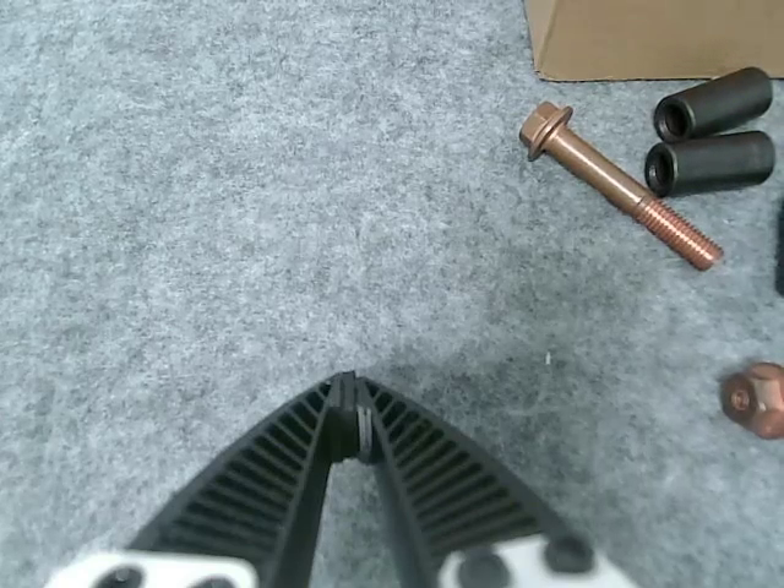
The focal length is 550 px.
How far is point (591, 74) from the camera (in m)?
0.203
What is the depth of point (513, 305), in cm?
17.2
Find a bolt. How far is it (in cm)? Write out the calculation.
Pixel: (619, 185)
Edges: (530, 115), (687, 261)
Size in pixels = √((687 - 530)² + (261 - 115)²) = 214 px
True size ≈ 6.9 cm
Depth = focal length · true size / size in pixels = 550 · 6.9 / 214 = 17.7 cm
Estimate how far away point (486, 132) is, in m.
0.199
